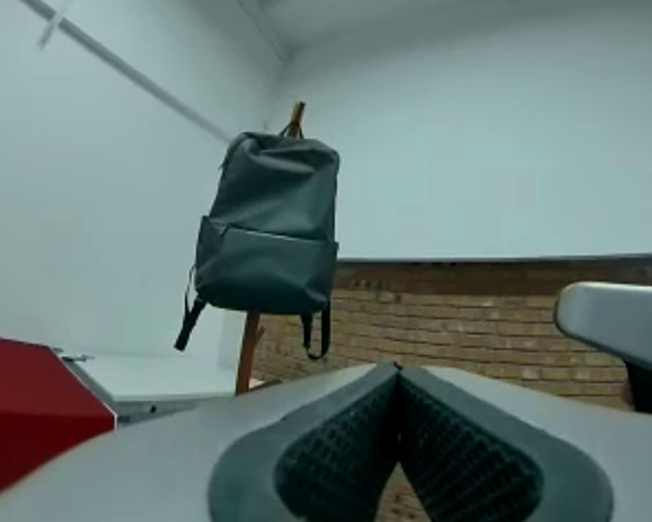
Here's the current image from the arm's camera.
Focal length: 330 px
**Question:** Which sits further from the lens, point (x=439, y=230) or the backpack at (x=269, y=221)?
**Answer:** point (x=439, y=230)

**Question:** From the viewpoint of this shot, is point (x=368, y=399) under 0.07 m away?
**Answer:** nope

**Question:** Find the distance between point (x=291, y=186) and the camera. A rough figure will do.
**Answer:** 0.8 m

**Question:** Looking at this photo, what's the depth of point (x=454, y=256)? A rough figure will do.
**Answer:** 1.4 m

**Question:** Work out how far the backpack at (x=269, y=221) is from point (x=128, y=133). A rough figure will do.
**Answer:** 1.4 m

